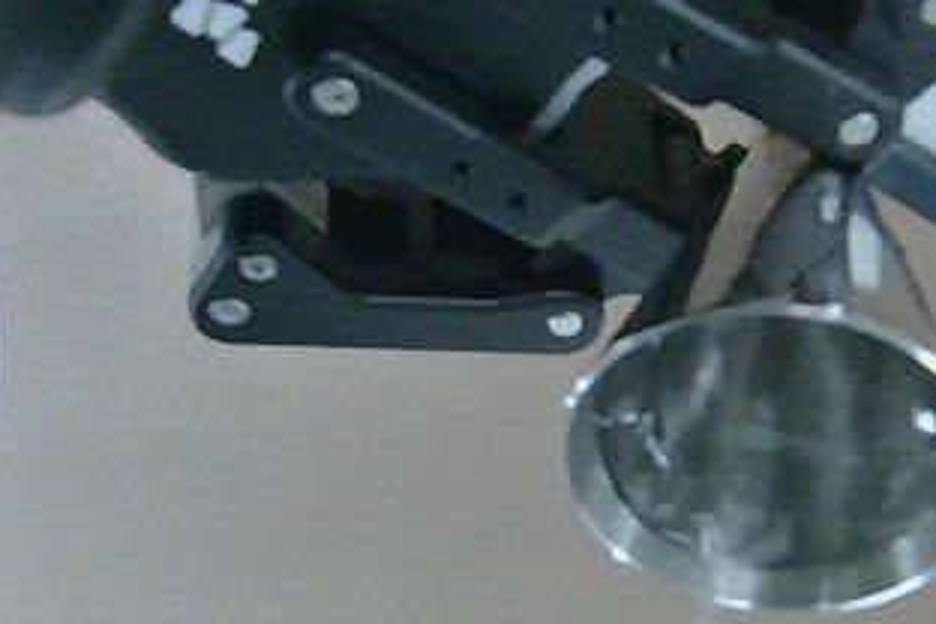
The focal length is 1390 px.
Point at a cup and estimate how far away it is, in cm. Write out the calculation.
Position in the image: (778, 460)
Edge pixels: (681, 587), (914, 282)
Size in pixels = sqrt((914 - 681)^2 + (587 - 282)^2) = 384 px
Real size: about 4.5 cm
Depth = focal length * real size / size in pixels = 1390 * 4.5 / 384 = 16.3 cm
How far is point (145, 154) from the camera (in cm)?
41.3
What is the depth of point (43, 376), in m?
0.49
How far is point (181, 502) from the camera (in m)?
0.52
